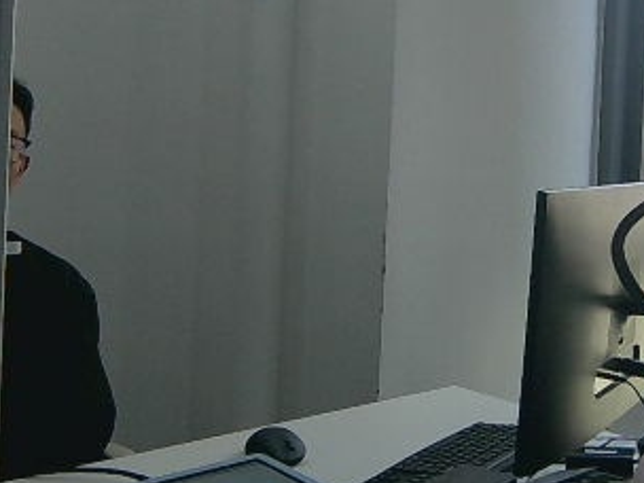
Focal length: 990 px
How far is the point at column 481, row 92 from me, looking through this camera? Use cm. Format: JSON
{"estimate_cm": 265.0}
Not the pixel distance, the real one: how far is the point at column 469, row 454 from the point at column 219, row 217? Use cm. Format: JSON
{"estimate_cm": 145.5}
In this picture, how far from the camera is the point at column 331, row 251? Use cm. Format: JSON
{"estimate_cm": 255.3}
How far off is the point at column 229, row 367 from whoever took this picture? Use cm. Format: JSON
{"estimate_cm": 274.1}
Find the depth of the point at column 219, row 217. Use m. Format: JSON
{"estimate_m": 2.767}
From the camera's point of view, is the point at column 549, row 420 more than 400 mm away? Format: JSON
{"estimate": true}
